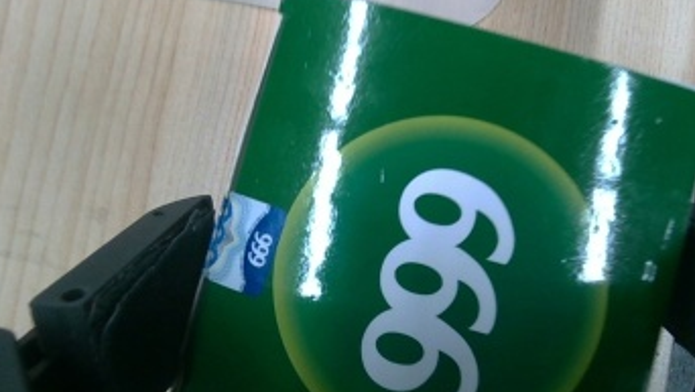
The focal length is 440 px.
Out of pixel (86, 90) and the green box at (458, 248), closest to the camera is the green box at (458, 248).
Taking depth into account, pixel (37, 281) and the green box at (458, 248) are 16 cm apart.
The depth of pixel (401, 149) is 7 cm.
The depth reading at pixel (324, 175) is 7 cm.
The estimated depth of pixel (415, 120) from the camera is 7 cm.
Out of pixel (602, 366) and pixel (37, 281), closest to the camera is pixel (602, 366).
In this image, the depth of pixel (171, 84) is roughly 16 cm.
